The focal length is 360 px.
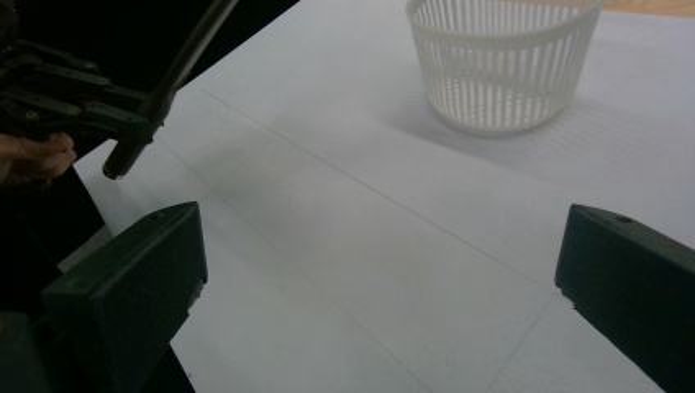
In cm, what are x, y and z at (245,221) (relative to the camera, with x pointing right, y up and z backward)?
(-9.5, -2.4, -33.2)

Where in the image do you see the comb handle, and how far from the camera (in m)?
[164,90], 0.241 m

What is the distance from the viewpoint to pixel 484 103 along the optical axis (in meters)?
0.278

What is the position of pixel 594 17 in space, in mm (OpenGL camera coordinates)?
(160, 116, -229)

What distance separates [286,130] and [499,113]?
0.728 feet

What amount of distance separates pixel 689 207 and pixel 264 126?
0.376 metres

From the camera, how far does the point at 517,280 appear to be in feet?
0.743

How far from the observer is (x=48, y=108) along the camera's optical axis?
0.766 ft

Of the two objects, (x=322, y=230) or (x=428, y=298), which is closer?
(x=428, y=298)

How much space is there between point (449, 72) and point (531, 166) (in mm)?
97

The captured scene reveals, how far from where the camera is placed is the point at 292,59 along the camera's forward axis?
1.617 ft

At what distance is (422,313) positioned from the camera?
23.2 centimetres

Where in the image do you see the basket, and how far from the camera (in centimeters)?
(504, 66), 24.6 centimeters

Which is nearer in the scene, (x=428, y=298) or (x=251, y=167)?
(x=428, y=298)

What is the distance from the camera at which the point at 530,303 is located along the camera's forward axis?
0.710 feet

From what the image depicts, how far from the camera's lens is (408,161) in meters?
0.316

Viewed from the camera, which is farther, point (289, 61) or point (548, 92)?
point (289, 61)

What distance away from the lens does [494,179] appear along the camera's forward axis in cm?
27.8

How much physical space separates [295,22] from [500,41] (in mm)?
416
